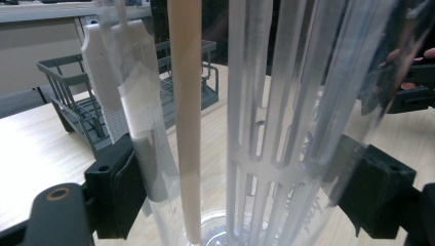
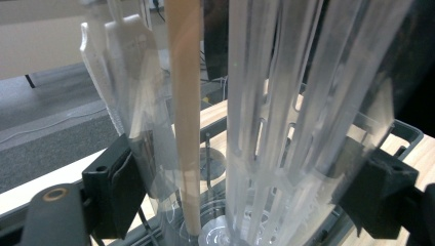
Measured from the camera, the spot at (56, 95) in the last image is 1.55 m away.
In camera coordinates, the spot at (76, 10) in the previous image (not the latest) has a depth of 1.29 m.
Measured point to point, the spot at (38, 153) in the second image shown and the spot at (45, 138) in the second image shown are 0.11 m apart.
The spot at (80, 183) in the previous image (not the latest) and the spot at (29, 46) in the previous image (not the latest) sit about 1.42 m from each other.
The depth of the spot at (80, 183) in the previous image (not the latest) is 0.24 m.
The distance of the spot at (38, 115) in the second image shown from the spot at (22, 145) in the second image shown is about 0.27 m.
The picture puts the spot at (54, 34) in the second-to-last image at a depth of 1.28 m.
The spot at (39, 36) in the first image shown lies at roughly 1.23 m from the camera.
